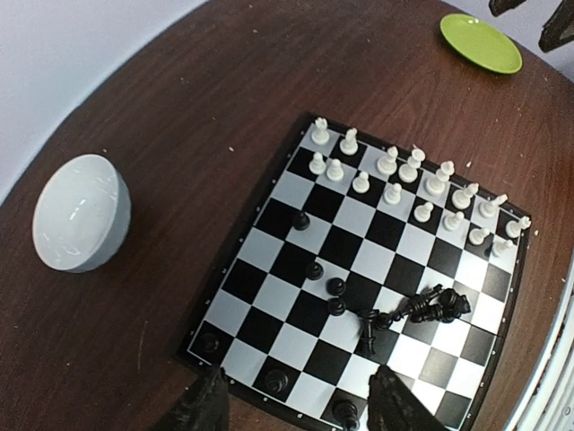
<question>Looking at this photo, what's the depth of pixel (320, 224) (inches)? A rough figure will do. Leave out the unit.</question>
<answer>11</answer>
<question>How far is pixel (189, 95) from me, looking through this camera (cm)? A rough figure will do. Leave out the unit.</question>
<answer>36</answer>
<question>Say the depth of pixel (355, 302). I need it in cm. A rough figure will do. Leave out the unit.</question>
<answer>25</answer>
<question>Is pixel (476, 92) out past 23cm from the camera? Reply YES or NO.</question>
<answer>YES</answer>
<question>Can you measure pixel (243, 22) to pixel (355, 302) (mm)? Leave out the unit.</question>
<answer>442</answer>
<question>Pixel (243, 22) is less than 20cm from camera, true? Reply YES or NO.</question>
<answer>NO</answer>
